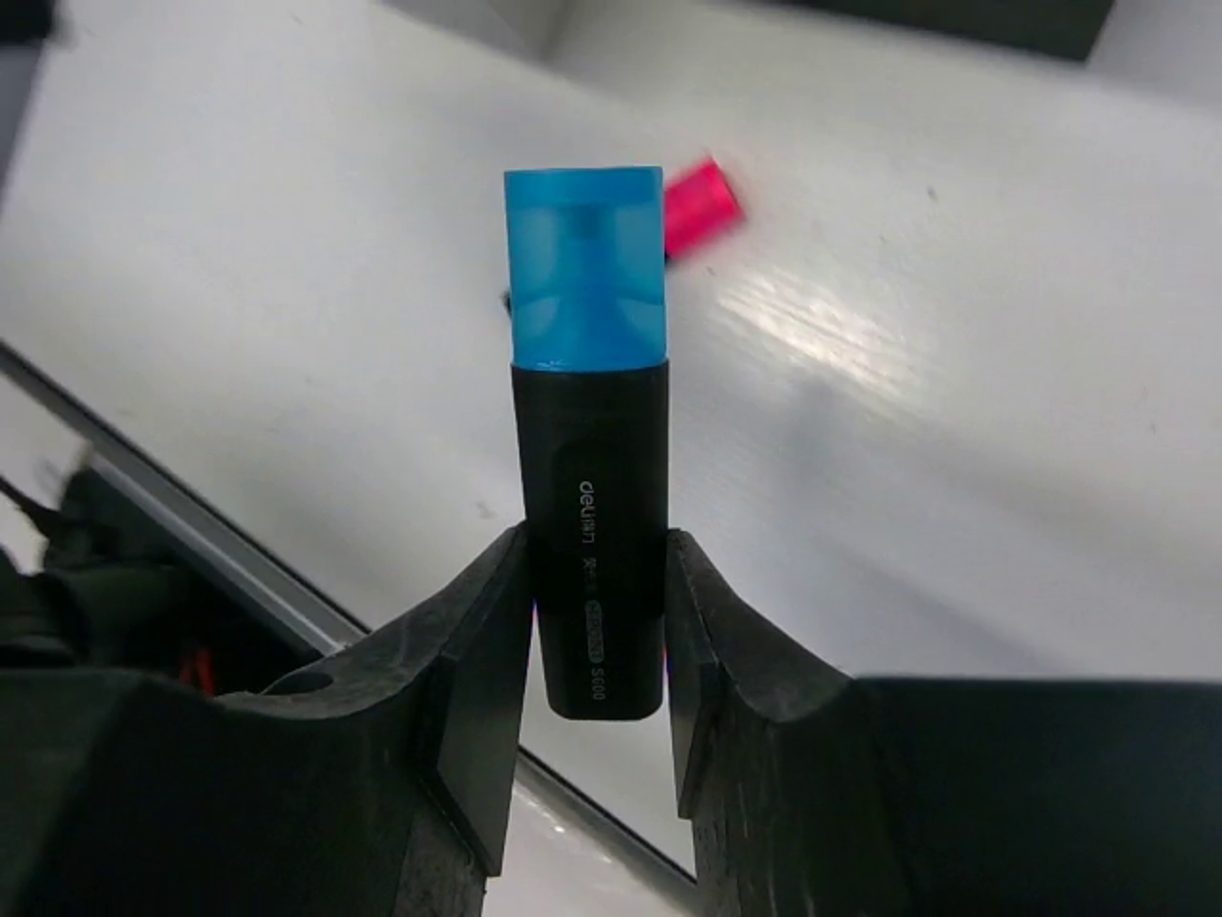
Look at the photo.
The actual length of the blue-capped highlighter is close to 3.9 in.
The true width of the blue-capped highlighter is 1.0 in.
